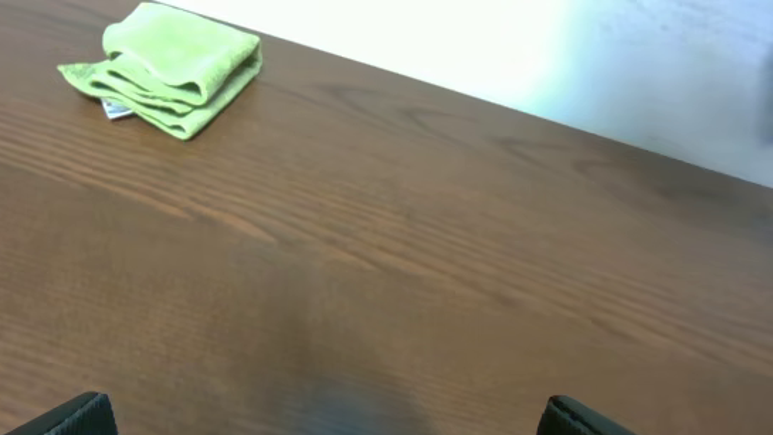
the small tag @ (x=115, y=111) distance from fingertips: 35.0 centimeters
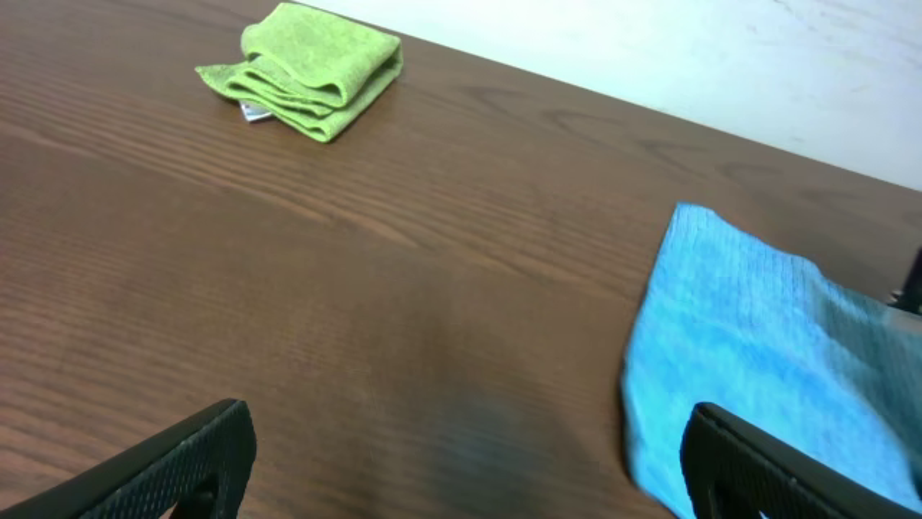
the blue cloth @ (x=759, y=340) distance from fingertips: 32.1 centimeters
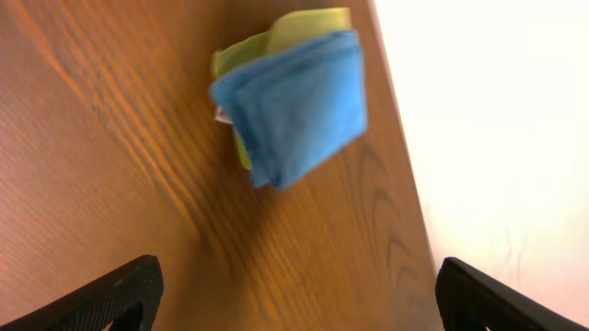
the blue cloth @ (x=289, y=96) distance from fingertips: 19.1 centimeters
